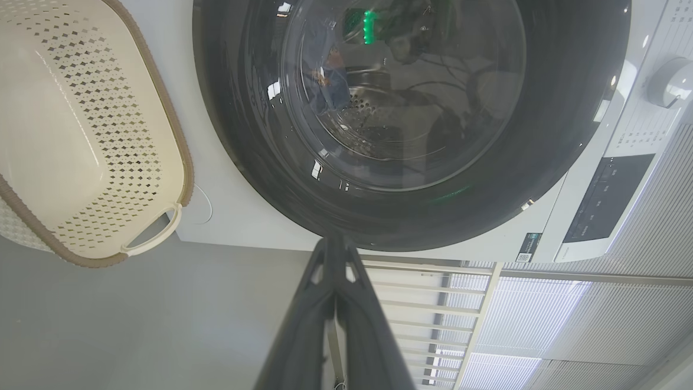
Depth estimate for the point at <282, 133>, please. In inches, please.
approx. 14.8 in
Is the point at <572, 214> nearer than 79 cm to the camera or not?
yes
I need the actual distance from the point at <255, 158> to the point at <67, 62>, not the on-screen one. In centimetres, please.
approx. 27.4 cm
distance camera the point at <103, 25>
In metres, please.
approx. 0.312 m
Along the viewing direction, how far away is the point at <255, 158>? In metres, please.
approx. 0.380 m
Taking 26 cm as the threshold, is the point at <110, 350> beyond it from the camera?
yes
